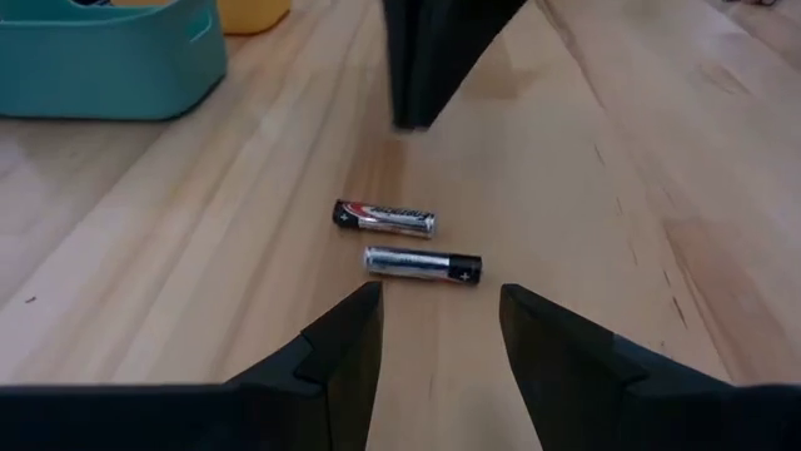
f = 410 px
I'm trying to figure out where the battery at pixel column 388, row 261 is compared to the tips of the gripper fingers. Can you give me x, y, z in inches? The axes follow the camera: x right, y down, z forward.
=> (-0.6, -0.3, 1.6)
